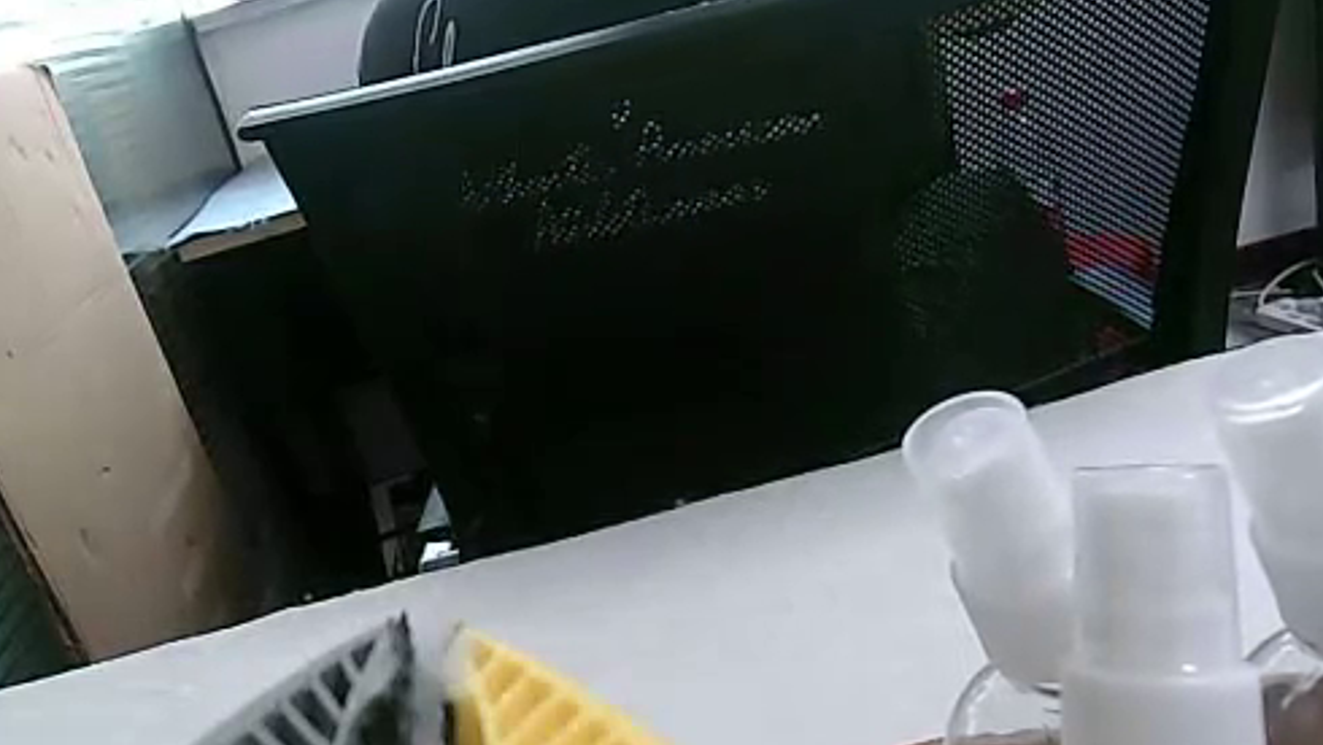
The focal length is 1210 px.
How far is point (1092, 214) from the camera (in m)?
0.609
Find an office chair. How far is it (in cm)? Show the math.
Location: (800, 214)
Opposite edges: (367, 338), (1263, 82)
Size in pixels = √((1263 - 367)² + (338 - 82)²) = 932 px
Actual size ≈ 44.8 cm
Depth = focal length · actual size / size in pixels = 1210 · 44.8 / 932 = 58.2 cm
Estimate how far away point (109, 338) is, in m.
1.292
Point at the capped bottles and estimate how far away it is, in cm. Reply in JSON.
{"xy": [1151, 700], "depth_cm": 15.5}
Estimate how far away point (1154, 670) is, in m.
0.156
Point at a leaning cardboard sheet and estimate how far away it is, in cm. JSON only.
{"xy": [20, 352], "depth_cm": 111.2}
